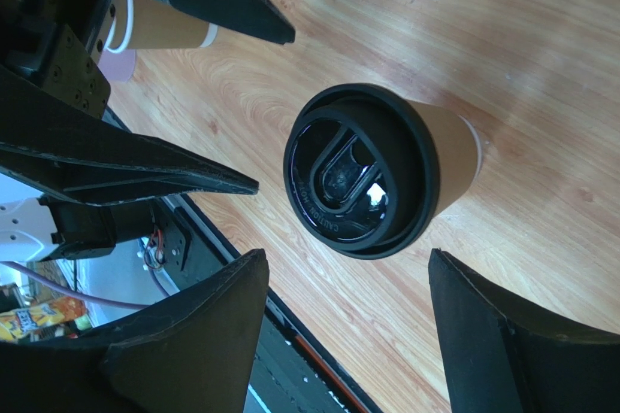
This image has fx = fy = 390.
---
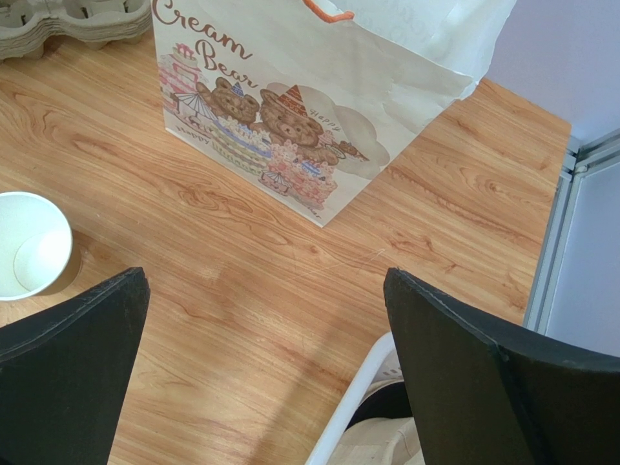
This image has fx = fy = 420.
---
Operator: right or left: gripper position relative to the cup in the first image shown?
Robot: right
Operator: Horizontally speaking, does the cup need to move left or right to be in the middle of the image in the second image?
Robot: right
